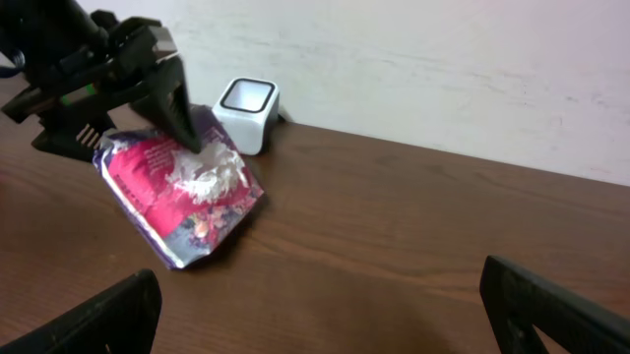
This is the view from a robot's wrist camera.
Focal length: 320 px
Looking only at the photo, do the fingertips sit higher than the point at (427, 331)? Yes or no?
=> Yes.
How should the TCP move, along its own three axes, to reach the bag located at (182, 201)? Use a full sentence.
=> The TCP reaches the bag located at (182, 201) after a tool-frame translation of 11.2 cm to the left, 6.2 cm down and 16.7 cm forward.
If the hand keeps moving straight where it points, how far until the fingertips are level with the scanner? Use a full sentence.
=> Counting only the direction the gripper points, the scanner is ahead of the jaw tips by 40.1 cm.
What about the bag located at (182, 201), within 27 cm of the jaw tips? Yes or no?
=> Yes
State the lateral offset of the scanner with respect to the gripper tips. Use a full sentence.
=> The left/right gap between the gripper fingers and the scanner measures 9.9 cm to the left.
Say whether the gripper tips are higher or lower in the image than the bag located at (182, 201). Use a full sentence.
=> The gripper tips are lower in the image.
